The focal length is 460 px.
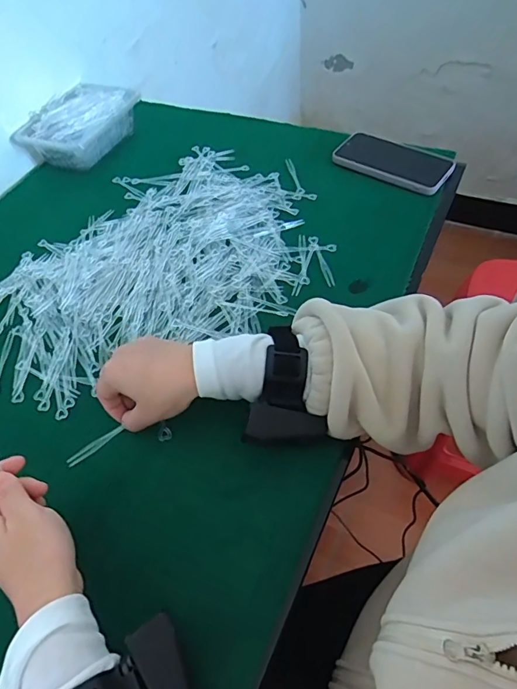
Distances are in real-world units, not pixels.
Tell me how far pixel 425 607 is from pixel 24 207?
77.1 cm

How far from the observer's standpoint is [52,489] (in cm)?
41.2

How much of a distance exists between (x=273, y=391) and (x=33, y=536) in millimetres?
205

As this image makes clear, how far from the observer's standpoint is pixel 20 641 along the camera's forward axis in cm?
28.6

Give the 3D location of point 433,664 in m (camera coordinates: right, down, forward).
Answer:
(0.098, 0.180, 0.259)

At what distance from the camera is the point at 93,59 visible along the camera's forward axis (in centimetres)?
79.7

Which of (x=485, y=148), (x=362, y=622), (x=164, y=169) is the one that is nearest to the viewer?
(x=362, y=622)

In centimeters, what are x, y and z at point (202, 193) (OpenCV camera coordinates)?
(-7.8, -20.9, 63.6)

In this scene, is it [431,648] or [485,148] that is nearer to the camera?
[431,648]

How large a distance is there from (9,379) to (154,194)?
0.318 m

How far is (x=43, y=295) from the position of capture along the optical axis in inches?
21.43

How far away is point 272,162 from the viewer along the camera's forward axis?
2.231ft

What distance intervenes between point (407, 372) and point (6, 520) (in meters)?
0.315

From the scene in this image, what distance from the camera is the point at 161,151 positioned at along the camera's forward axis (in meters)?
0.723

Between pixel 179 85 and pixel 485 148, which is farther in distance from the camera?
pixel 485 148

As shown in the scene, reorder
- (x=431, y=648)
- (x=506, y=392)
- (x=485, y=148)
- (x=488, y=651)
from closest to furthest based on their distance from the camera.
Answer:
(x=488, y=651)
(x=431, y=648)
(x=506, y=392)
(x=485, y=148)

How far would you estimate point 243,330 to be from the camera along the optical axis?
0.501 meters

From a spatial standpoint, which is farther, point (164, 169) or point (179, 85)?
point (179, 85)

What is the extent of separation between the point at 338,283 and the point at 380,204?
0.504ft

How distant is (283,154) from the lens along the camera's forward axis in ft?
2.220

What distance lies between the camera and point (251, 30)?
1.231 meters

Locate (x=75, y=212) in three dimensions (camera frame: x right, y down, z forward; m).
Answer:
(-0.304, -0.221, 0.765)

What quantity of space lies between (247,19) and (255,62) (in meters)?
0.154
